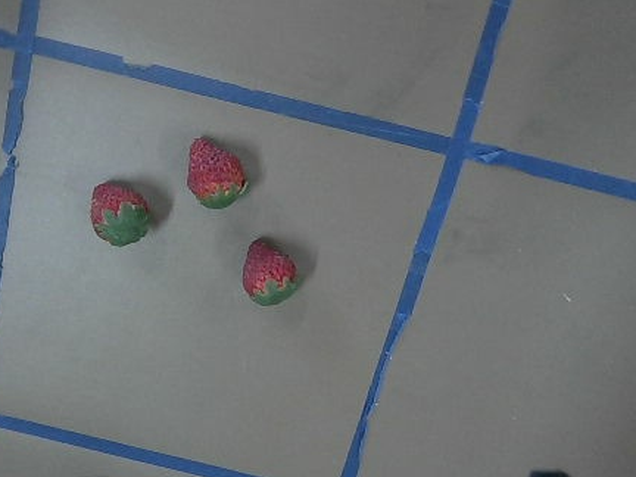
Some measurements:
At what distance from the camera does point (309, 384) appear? About 42.0 centimeters.
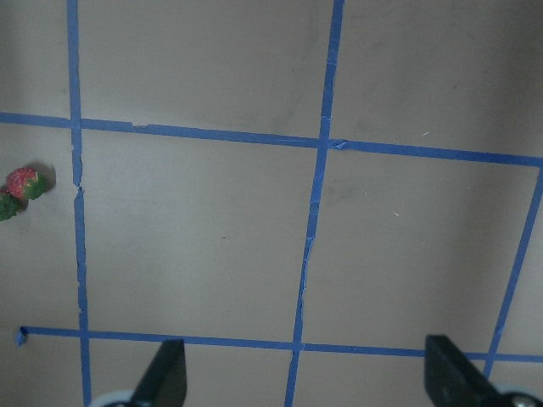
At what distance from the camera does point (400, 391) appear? About 48.1 centimeters.
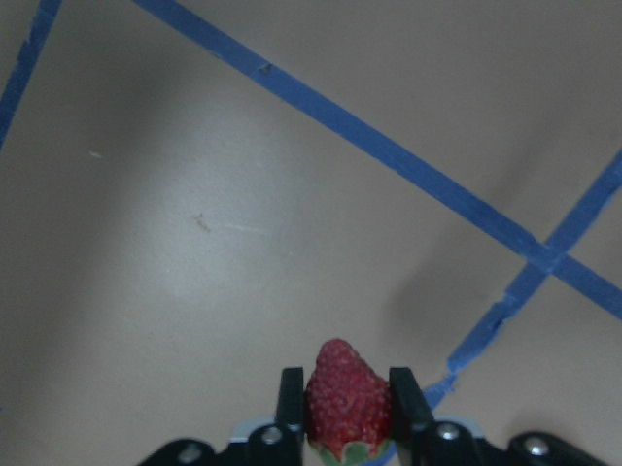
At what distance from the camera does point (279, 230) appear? About 19.8 centimeters.
